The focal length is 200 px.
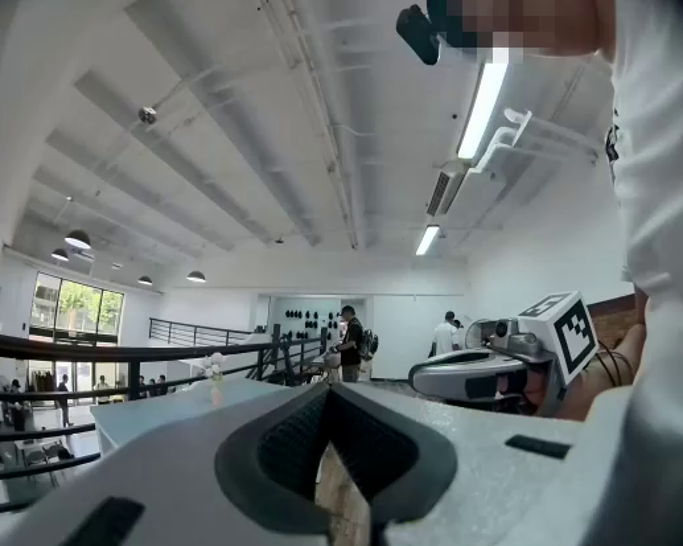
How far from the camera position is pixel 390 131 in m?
2.20

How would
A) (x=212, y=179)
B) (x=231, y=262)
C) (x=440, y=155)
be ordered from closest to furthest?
1. (x=440, y=155)
2. (x=212, y=179)
3. (x=231, y=262)

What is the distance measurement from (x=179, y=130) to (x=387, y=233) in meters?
4.57

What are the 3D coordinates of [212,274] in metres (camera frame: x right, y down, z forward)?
(-4.365, 0.001, 5.941)

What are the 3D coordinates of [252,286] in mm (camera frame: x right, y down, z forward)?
(-2652, 380, 5610)

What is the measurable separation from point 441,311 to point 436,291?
0.52 meters

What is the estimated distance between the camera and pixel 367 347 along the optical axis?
116.69 inches

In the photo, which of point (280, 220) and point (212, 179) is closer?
point (212, 179)

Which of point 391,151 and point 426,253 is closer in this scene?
point 391,151

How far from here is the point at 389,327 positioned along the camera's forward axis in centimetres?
485.0

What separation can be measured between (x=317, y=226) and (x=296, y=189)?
1.42 meters

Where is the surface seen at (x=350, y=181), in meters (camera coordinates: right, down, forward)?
(0.156, -1.423, 2.981)

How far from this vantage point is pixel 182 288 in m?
5.88

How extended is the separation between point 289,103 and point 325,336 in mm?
4782

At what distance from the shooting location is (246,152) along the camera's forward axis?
2492 millimetres

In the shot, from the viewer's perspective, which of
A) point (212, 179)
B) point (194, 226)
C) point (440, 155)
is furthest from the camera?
point (194, 226)

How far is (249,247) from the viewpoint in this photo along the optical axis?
19.728ft

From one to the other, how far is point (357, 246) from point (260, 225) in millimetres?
2644

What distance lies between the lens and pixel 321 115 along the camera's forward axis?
180.9cm

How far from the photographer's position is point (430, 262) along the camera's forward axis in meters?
5.07

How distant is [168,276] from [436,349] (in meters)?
9.11

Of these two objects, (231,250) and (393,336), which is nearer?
(393,336)

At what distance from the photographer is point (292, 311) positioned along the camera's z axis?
6.32m
